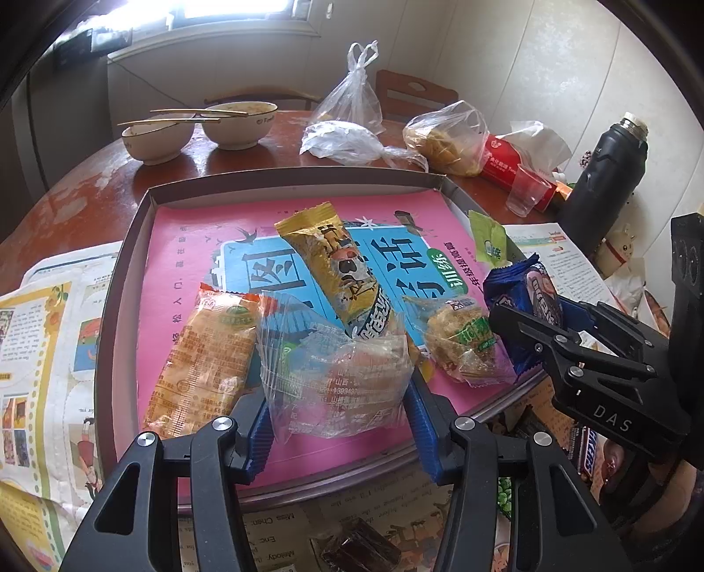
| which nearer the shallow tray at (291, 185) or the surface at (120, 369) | the surface at (120, 369) |
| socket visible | NO |
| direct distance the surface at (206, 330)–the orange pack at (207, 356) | 0.013 m |
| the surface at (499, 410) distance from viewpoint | 0.109 m |
